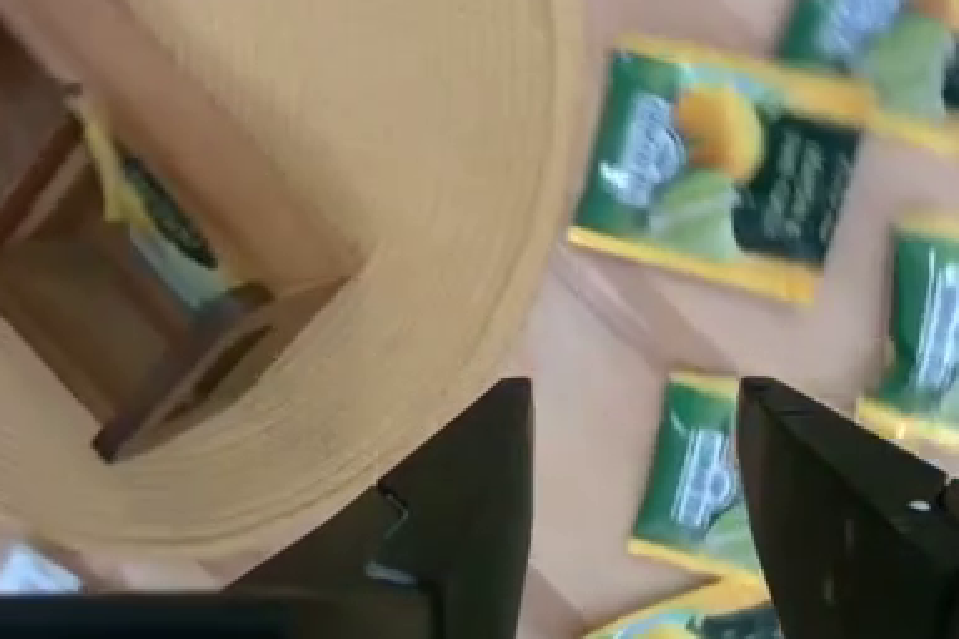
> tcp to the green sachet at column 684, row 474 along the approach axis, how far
128 mm
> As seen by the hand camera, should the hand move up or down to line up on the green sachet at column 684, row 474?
Down
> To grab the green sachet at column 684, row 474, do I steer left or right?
Right
